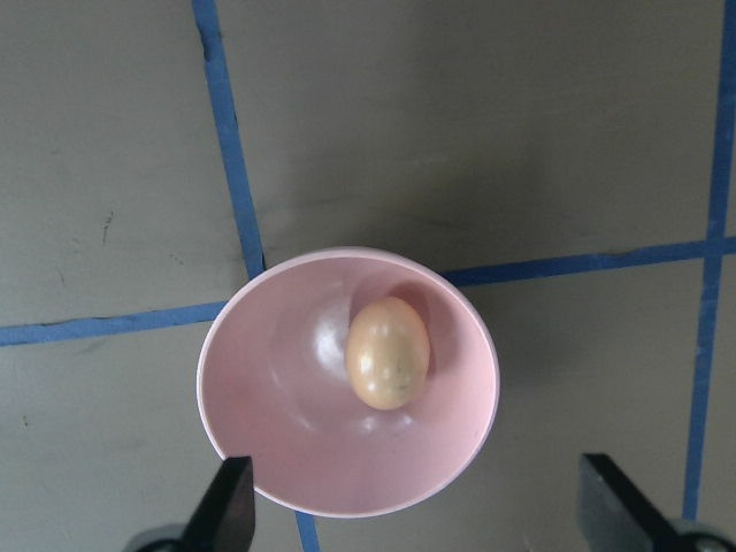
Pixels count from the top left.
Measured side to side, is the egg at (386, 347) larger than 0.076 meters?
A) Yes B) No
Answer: B
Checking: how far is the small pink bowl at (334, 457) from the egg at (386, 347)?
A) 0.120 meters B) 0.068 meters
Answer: B
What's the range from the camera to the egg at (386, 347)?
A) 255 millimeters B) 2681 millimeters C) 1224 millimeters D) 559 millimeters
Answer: A
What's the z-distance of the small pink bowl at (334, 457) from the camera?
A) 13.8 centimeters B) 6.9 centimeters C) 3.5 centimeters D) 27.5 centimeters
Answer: D
